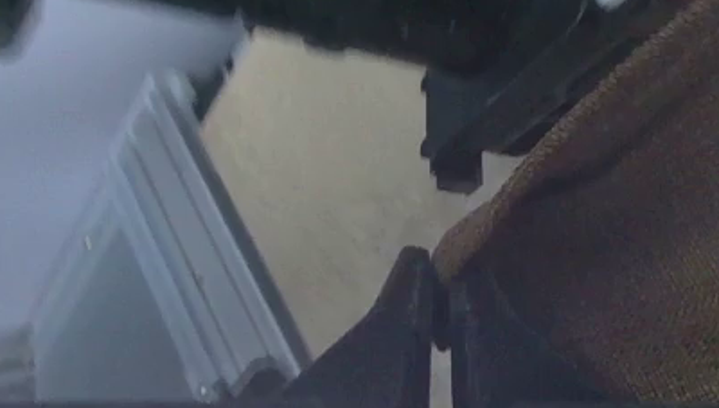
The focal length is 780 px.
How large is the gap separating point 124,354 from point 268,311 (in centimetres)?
16.5

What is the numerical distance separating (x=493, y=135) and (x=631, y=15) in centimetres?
5.6

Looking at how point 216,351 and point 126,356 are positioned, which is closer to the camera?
point 216,351

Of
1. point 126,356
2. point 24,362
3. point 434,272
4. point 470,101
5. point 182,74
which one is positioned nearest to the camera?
point 434,272

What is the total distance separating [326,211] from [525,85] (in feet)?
0.785

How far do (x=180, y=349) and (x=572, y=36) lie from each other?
0.392 meters

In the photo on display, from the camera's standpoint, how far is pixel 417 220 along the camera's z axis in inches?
13.94

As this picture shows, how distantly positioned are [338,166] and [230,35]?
0.134 meters

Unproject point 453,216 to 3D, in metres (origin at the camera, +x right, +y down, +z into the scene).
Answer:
(0.042, 0.005, 0.337)

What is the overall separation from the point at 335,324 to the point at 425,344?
30.6 cm

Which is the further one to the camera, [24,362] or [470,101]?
[24,362]

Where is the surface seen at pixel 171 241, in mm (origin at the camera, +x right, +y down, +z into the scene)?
(-115, 23, 502)

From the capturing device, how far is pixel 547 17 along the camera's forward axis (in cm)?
15.8

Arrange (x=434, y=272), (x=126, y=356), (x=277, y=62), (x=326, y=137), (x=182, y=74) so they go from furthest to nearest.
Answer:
(x=126, y=356)
(x=182, y=74)
(x=277, y=62)
(x=326, y=137)
(x=434, y=272)

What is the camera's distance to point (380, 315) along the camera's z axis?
10.7cm

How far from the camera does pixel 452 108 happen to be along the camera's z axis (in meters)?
0.194

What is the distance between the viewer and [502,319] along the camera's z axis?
10.4 cm

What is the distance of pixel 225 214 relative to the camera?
18.33 inches

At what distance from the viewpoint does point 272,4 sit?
0.160 m

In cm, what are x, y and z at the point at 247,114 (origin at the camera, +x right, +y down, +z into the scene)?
(-6.1, -5.0, 44.6)

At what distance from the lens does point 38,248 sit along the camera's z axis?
596 millimetres

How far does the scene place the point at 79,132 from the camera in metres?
0.518

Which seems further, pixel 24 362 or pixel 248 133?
pixel 24 362
